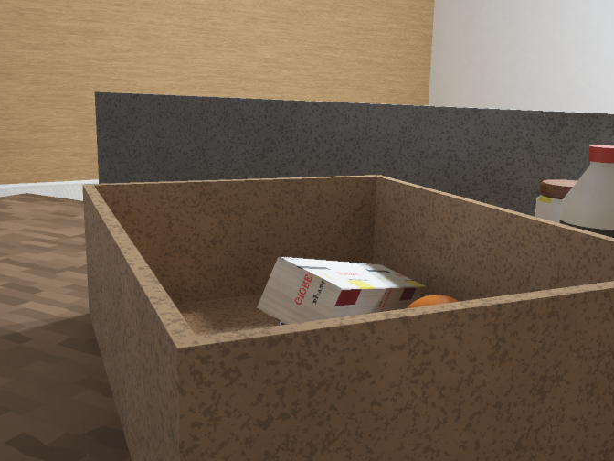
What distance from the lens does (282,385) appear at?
24.9 centimetres

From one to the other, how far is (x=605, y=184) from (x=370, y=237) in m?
0.248

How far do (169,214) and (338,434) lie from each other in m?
0.392

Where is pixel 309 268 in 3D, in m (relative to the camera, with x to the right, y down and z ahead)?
(0.002, 0.025, 0.424)

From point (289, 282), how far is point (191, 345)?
187 mm

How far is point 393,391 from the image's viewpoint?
27.0 cm

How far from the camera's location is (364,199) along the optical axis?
0.693 m

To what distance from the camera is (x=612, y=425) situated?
32.9 cm

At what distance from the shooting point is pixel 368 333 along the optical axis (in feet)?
0.851

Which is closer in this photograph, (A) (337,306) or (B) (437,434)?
(B) (437,434)

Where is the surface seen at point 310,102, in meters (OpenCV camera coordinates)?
(0.006, -0.221, 1.139)

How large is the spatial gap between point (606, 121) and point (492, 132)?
164 mm

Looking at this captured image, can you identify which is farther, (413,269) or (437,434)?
(413,269)

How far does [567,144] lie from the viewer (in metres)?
0.943

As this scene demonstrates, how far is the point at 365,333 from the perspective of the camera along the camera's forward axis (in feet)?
0.849

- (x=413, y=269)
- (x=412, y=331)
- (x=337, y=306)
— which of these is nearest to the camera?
(x=412, y=331)

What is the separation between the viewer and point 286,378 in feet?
0.817

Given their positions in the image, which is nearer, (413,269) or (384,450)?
(384,450)

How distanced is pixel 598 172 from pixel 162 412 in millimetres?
442

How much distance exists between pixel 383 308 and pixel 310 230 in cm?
19.5

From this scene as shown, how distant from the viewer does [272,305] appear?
16.57 inches

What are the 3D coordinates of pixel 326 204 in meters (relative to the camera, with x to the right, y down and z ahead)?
(0.020, -0.027, 0.677)

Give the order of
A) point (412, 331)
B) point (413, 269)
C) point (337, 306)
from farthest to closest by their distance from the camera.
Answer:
point (413, 269)
point (337, 306)
point (412, 331)
